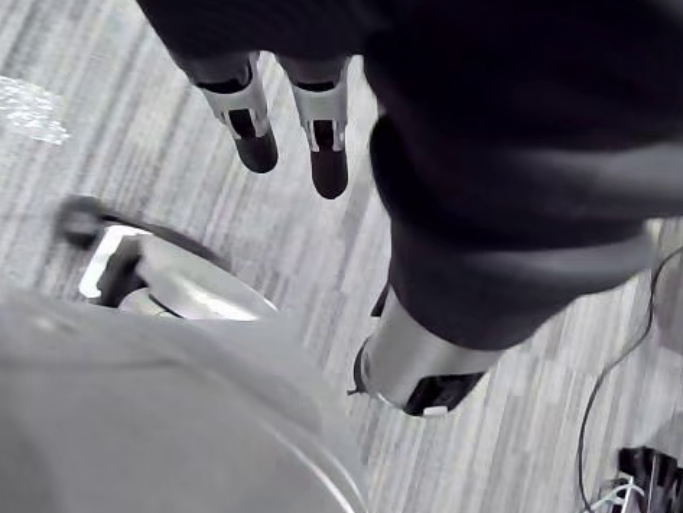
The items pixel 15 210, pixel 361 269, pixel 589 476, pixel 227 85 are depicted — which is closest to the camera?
pixel 227 85

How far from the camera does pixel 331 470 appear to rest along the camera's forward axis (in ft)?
0.66

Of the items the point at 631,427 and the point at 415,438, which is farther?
the point at 631,427

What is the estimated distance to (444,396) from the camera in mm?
144

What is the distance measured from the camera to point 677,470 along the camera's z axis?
992 millimetres

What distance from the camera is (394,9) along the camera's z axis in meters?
0.06

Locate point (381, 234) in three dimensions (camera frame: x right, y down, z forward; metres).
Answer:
(0.068, -0.035, 0.718)

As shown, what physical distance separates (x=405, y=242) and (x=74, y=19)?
62.5 cm

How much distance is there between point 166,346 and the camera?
194 mm

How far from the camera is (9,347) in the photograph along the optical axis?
0.15 m

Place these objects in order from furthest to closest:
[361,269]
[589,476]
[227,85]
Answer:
[589,476] → [361,269] → [227,85]

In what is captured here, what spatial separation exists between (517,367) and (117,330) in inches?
31.89

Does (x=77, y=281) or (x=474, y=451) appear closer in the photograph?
(x=77, y=281)

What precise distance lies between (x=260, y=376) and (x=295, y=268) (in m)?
0.44

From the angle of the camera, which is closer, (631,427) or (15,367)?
(15,367)

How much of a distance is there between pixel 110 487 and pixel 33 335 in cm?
6.0

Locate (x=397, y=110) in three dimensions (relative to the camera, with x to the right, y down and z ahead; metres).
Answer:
(0.010, -0.025, 0.074)

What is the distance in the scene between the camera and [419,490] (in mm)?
763

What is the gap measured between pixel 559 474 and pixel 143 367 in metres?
0.99

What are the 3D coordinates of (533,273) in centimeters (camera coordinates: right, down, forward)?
(3.5, 0.3, 7.7)

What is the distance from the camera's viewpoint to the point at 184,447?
160mm

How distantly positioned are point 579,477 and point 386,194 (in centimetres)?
109.9

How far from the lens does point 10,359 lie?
0.15 m
